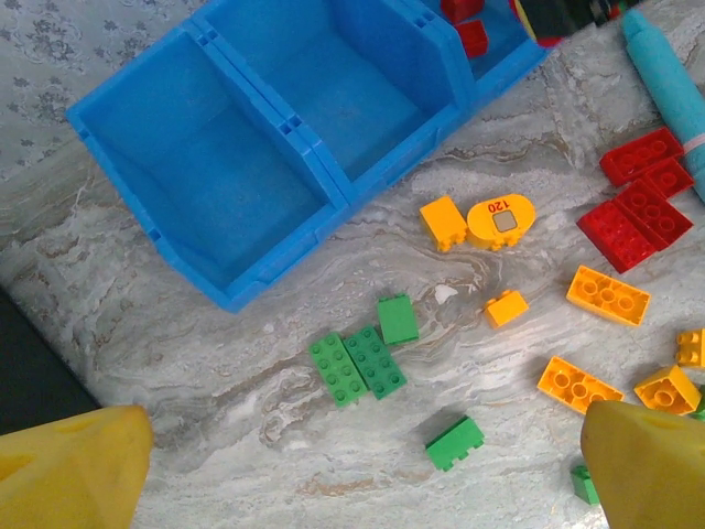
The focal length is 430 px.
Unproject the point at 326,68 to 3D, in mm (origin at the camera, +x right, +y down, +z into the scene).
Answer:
(-37, -233, 512)

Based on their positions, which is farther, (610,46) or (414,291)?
(610,46)

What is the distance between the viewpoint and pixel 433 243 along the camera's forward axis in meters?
0.435

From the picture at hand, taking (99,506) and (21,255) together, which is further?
(21,255)

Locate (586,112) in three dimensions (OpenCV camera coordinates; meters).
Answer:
(0.243, -0.162, 0.456)

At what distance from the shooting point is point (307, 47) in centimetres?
52.1

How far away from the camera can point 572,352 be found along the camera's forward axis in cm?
39.5

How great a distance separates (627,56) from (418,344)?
388 mm

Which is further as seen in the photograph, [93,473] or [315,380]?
[315,380]

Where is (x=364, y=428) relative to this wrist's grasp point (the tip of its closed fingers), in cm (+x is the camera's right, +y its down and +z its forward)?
(0.4, 11.7, 31.0)

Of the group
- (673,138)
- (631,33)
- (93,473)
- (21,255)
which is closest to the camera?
(93,473)

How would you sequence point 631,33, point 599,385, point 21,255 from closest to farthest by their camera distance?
1. point 599,385
2. point 631,33
3. point 21,255

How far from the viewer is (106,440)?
3.11 inches

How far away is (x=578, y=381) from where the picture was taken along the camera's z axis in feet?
1.229

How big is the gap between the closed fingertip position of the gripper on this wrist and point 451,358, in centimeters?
33.2

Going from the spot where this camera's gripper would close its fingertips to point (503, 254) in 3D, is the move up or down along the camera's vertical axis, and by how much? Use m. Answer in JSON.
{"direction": "up", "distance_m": 0.046}

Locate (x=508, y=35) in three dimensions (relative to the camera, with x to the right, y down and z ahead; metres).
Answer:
(0.172, -0.263, 0.491)

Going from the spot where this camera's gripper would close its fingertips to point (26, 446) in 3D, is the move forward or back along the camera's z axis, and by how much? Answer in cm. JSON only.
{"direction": "back", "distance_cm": 2.1}

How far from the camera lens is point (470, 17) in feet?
1.655

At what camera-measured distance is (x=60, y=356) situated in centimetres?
46.5

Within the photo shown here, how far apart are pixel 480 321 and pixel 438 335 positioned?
0.042 metres

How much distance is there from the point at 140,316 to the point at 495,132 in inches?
16.99

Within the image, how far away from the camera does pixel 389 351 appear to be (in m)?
0.419

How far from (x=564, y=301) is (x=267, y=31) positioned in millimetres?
421

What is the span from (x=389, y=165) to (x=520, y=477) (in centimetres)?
30.3

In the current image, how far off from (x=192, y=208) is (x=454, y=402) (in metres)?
0.347

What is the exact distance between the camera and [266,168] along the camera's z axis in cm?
48.7
